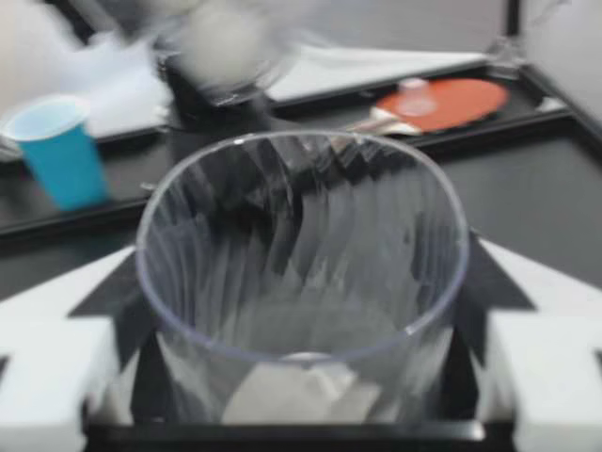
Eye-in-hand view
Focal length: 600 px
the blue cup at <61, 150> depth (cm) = 65.7
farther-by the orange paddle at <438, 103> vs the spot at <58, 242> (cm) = 11.8
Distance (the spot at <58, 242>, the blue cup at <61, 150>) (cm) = 10.3
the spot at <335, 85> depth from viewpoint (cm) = 90.8
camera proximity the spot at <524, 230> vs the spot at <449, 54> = spot at <524, 230>
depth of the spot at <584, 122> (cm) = 70.3
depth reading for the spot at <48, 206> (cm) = 73.5
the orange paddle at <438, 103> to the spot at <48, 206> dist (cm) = 51.5
